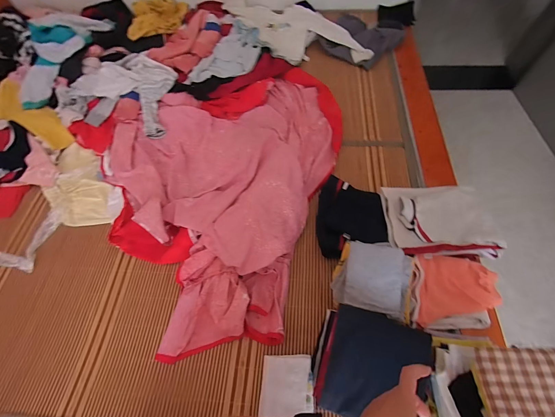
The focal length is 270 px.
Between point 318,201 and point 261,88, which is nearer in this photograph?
point 318,201

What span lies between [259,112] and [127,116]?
1.646ft

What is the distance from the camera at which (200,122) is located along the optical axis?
1.041 m

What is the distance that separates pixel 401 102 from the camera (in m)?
1.135

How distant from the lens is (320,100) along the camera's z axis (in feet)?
3.646

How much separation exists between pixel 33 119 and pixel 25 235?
0.439 m

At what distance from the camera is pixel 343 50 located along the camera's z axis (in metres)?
1.272

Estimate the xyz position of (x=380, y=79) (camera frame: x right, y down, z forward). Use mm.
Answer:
(454, -571, 1203)

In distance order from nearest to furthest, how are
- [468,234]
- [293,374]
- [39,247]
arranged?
[293,374]
[468,234]
[39,247]

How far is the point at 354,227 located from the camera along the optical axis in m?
0.779

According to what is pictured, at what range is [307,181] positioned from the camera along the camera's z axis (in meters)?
0.914

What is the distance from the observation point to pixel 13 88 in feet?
3.609

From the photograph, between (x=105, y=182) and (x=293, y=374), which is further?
(x=105, y=182)

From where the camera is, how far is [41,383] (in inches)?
27.61

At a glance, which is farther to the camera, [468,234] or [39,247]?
[39,247]

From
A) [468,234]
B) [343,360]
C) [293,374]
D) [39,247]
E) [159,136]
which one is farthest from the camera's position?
[159,136]

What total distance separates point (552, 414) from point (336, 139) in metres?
0.850

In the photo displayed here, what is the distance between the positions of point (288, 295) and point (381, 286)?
0.263 meters

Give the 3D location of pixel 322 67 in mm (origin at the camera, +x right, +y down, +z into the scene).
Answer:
(205, -648, 1250)

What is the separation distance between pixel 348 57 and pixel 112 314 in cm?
136.8

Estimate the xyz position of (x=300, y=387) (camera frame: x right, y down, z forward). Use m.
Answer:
(0.053, 0.409, 0.622)

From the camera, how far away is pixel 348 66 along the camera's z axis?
1.249 metres

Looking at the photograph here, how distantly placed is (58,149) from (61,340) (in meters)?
0.674
